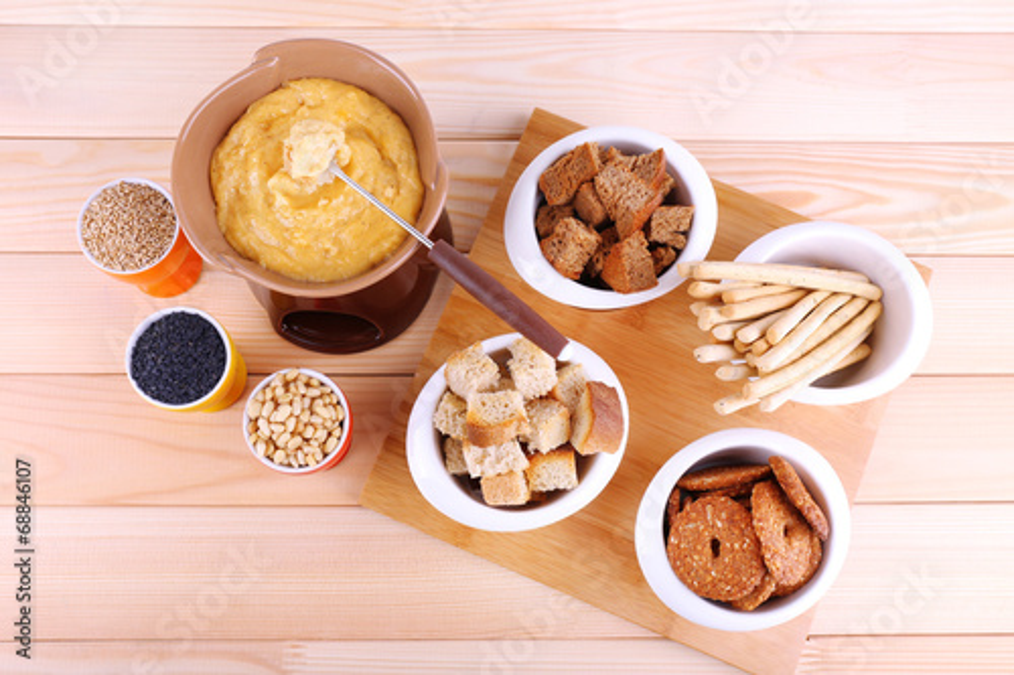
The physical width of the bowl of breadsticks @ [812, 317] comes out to 0.130 metres.
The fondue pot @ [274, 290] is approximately 0.141 metres in width.
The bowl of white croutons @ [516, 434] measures 0.123 metres across.
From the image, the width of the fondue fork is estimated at 0.013 metres.
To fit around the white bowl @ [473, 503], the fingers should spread 0.120 metres.
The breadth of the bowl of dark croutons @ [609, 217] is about 0.119 metres.
